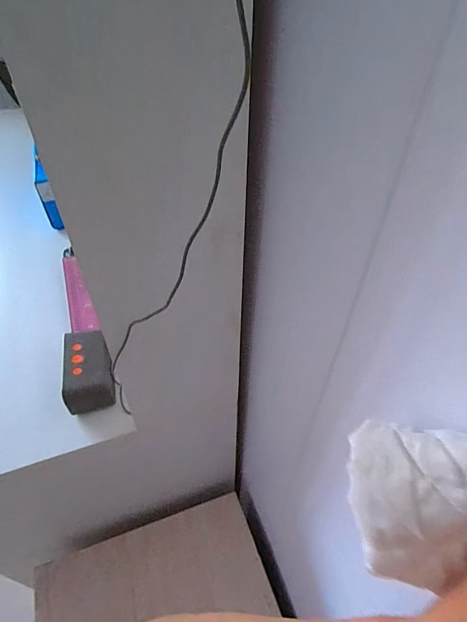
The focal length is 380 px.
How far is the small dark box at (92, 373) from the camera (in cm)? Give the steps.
Opposite edges: (81, 331), (90, 413)
Physical size ≈ 13.0 cm
Size in the image = √((90 − 81)² + (413 − 331)²) = 82 px
Depth = focal length × physical size ÷ size in the image = 380 × 13.0 ÷ 82 = 60.2 cm
